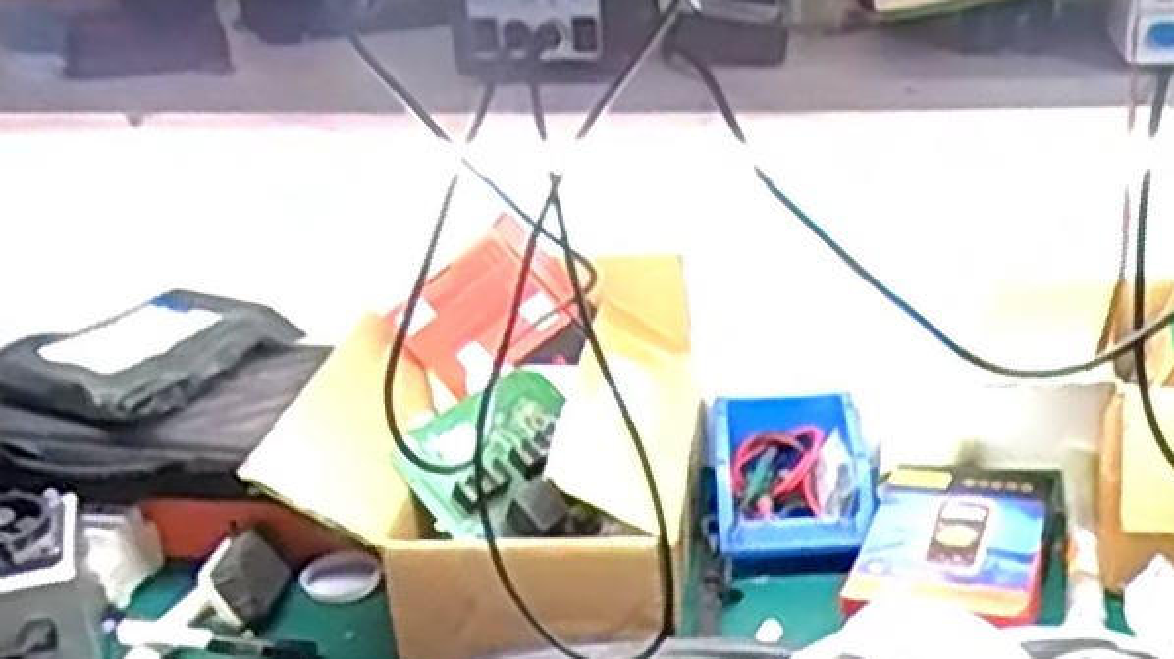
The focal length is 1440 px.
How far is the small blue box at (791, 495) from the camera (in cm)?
120.6
